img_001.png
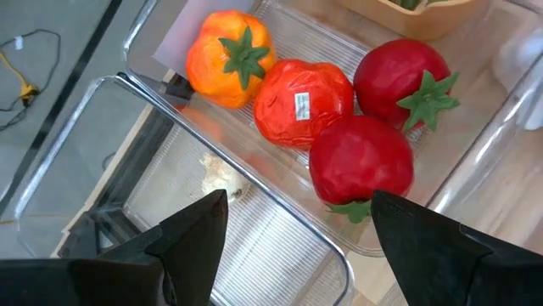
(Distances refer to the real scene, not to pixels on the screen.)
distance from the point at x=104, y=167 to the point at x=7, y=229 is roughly 1.849 m
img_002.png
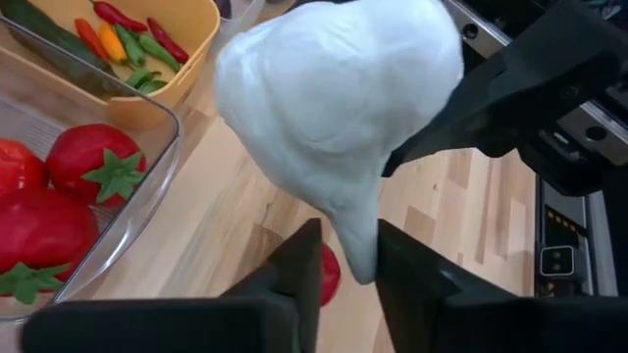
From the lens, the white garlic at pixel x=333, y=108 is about 0.073 m away.
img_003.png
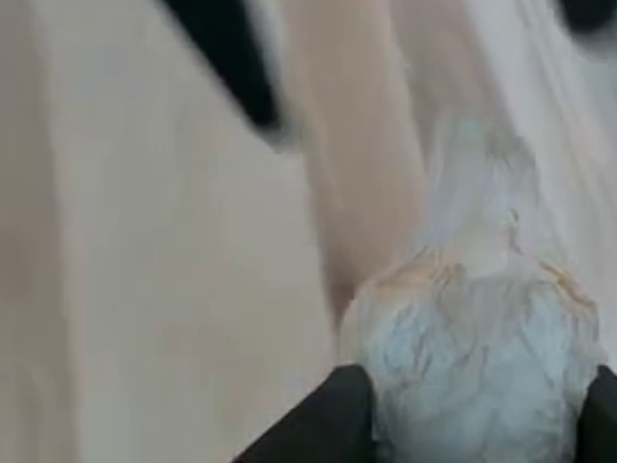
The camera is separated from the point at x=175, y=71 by 0.291 m.
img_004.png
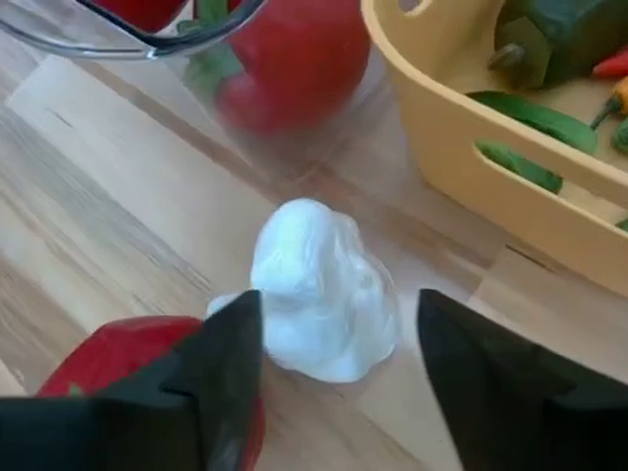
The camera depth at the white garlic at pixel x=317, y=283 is 0.117 m.
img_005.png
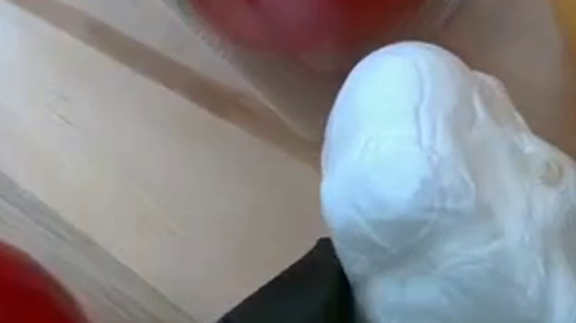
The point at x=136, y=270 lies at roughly 0.161 m from the camera.
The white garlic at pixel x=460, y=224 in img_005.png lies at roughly 0.083 m from the camera.
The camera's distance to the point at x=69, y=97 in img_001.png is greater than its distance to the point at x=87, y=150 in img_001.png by 1.233 m.
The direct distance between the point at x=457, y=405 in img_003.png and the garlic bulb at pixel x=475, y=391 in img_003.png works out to 0.003 m.
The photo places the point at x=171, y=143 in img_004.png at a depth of 0.206 m.
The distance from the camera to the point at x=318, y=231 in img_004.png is 0.121 m.
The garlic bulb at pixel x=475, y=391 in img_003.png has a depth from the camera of 0.090 m.
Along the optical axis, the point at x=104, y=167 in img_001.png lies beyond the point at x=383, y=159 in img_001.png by 0.145 m.
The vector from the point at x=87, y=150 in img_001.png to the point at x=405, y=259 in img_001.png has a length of 0.275 m.
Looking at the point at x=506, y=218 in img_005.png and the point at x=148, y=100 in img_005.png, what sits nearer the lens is the point at x=506, y=218 in img_005.png.
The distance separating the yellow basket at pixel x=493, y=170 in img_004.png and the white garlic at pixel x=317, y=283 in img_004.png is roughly 0.057 m.
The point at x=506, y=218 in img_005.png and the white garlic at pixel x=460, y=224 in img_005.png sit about 0.007 m from each other.
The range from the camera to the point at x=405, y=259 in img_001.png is 0.084 m.
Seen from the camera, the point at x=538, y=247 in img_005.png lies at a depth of 0.084 m.
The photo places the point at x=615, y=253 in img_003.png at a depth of 0.244 m.
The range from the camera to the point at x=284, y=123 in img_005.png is 0.160 m.
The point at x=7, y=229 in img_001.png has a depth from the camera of 1.537 m.
